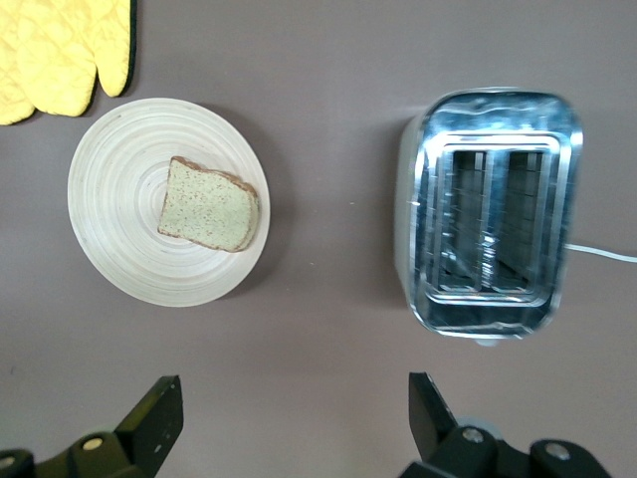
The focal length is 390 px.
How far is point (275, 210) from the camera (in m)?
0.580
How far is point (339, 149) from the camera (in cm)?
55.2
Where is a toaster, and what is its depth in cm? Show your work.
Pixel: (485, 179)
Edge pixels: (466, 336), (498, 89)
Apparent size = sqrt((498 - 466)^2 + (336 - 89)^2) = 249 px
True size: about 24.4 cm
Depth = focal length * true size / apparent size = 390 * 24.4 / 249 = 38.2 cm
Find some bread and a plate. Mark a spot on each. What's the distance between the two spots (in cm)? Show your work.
Bread: at (211, 208), depth: about 55.1 cm
Plate: at (117, 174), depth: about 56.7 cm
Offset across the image: about 15.3 cm
Depth offset = 56.7 - 55.1 = 1.6 cm
Distance = sqrt(offset across the image^2 + depth offset^2) = sqrt(15.3^2 + 1.6^2) = 15.4 cm
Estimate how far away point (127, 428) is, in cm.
11.4
